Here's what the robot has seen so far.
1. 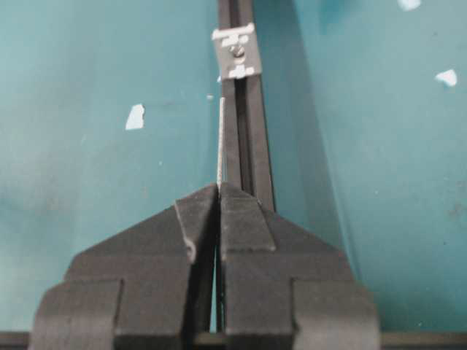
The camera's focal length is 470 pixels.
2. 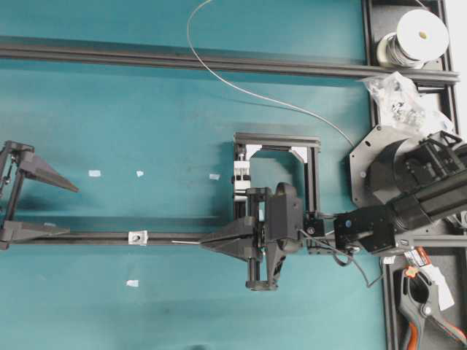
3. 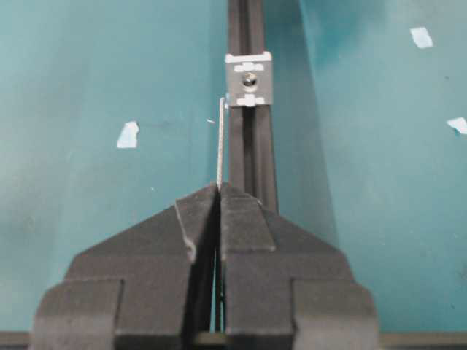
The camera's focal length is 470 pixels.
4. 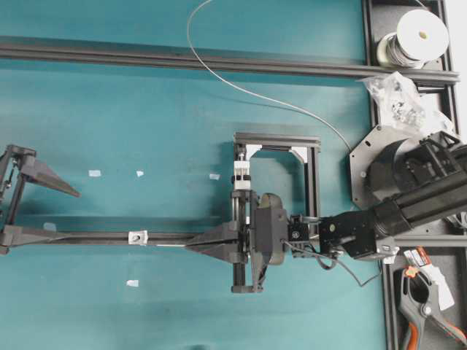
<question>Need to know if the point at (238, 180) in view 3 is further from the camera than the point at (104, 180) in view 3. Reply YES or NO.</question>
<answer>NO</answer>
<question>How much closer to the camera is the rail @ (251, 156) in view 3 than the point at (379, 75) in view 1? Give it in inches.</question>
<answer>2.4 inches</answer>
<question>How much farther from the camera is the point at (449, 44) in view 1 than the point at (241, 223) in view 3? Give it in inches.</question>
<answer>6.5 inches</answer>
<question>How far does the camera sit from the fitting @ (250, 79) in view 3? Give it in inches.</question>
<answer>8.1 inches</answer>
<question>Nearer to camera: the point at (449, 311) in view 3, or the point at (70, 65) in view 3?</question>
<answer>The point at (449, 311) in view 3</answer>
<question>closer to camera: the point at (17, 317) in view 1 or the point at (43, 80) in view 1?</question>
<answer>The point at (17, 317) in view 1</answer>
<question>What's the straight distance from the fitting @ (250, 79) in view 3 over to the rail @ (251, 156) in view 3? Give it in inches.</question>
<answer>1.3 inches</answer>
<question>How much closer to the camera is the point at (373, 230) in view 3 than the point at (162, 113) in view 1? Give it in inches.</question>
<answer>2.4 inches</answer>
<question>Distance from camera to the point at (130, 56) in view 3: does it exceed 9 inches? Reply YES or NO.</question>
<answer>YES</answer>
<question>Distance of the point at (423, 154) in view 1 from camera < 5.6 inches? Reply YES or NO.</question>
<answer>NO</answer>
